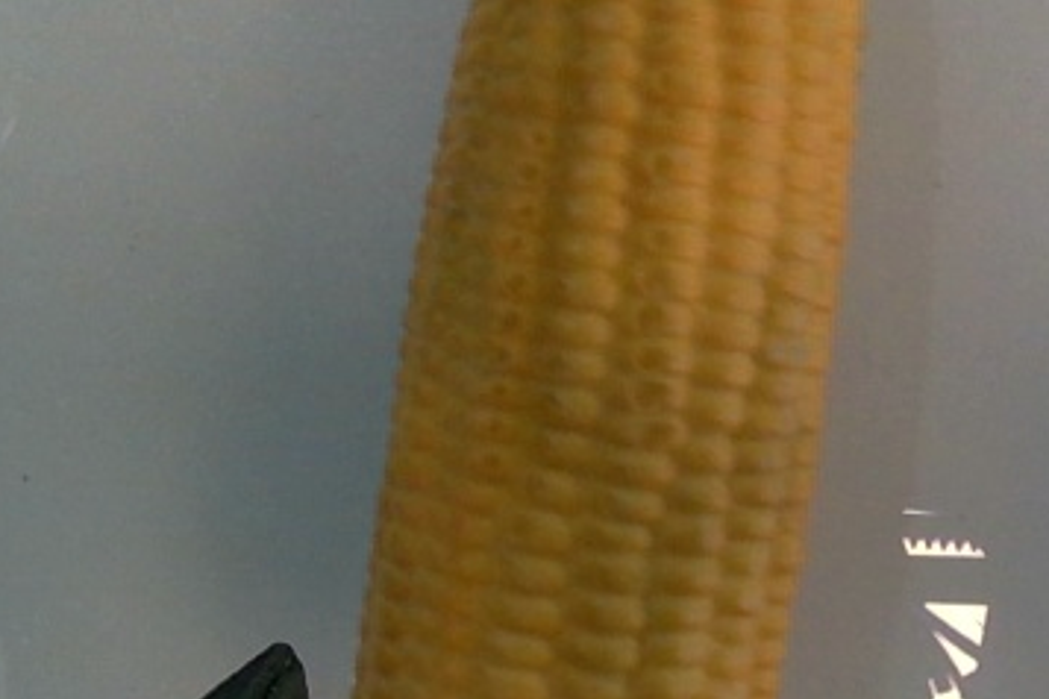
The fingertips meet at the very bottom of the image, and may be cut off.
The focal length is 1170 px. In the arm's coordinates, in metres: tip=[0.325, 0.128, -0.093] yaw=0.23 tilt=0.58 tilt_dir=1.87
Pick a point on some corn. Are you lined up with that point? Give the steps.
Corn: at (627, 251)
Spot straight below the gripper: (774, 658)
Offset right in the image ~ -0.016 m
Offset up in the image ~ 0.042 m
Image right, in the arm's axes = (cos(yaw), sin(yaw)) = (cos(0.23), sin(0.23)) = (0.974, 0.228)
Image up, in the arm's axes = (-sin(yaw), cos(yaw)) = (-0.228, 0.974)
Move = offset right * image right + offset up * image up = -0.016 * (0.974, 0.228) + 0.042 * (-0.228, 0.974) = (-0.025, 0.037) m
Goal = tip + move = (0.325, 0.128) + (-0.025, 0.037) = (0.300, 0.165) m
Distance to move = sqrt((-0.025)**2 + 0.037**2) = 0.045 m
Lined up (within 0.02 m)? 0.045 >= 0.02, so no
